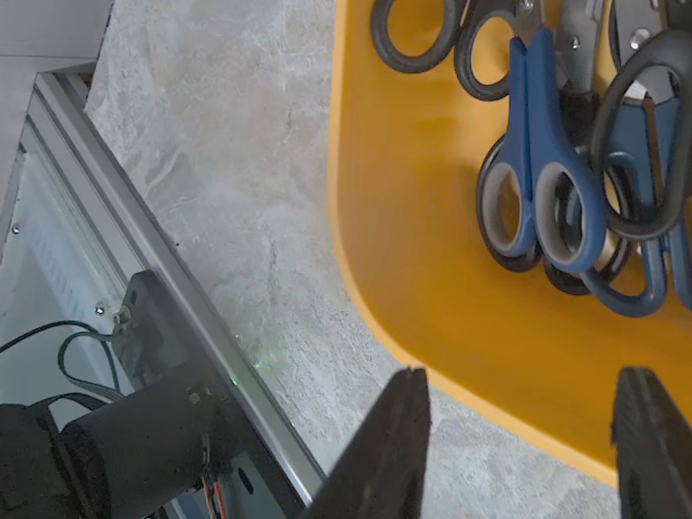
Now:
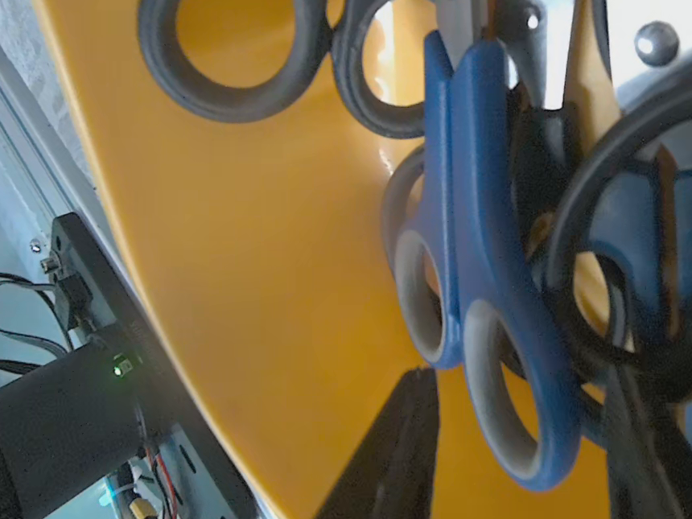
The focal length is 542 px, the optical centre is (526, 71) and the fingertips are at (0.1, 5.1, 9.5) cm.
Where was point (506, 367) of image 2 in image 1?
[560, 204]
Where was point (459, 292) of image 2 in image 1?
[532, 176]
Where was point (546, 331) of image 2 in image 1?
[590, 175]
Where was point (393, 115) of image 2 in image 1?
[486, 86]
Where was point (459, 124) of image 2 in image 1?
[532, 76]
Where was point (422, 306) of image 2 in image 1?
[499, 213]
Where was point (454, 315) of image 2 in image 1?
[528, 197]
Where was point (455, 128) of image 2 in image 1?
[530, 79]
